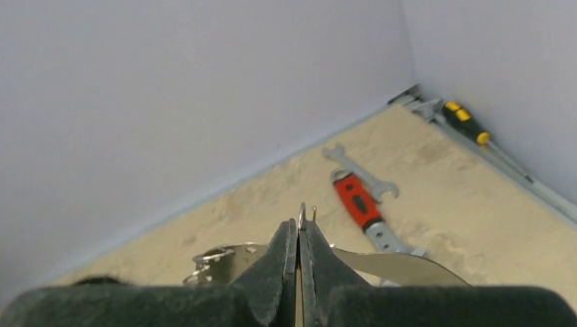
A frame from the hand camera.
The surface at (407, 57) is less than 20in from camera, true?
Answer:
No
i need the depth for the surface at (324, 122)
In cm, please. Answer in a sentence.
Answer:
Along the camera's viewing axis, the surface at (324, 122) is 73.8cm out.
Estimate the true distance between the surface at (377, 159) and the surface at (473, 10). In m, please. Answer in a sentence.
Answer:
The surface at (377, 159) and the surface at (473, 10) sit about 0.239m from each other.
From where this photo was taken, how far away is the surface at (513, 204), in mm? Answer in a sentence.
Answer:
Seen from the camera, the surface at (513, 204) lies at a depth of 479mm.
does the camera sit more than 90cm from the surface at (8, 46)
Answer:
No
